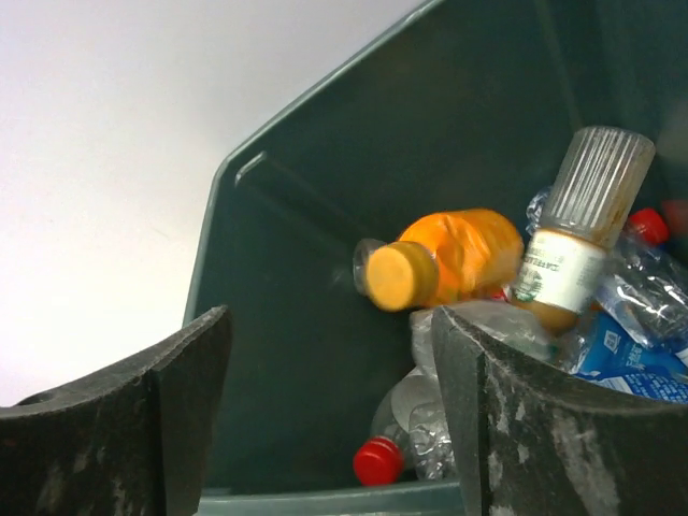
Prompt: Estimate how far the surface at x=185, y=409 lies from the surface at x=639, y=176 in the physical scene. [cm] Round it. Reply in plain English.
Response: Straight-line distance, the surface at x=639, y=176 to the surface at x=185, y=409: 32 centimeters.

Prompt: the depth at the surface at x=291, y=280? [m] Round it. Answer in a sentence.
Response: In camera coordinates, the surface at x=291, y=280 has a depth of 0.36 meters.

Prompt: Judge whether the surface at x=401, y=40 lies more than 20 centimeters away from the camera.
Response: yes

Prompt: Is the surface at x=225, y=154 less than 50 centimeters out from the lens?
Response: yes

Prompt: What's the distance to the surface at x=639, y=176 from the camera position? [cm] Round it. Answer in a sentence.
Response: The surface at x=639, y=176 sits 29 centimeters from the camera.

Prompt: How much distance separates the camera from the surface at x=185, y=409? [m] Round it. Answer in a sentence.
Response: In this image, the depth of the surface at x=185, y=409 is roughly 0.11 meters.

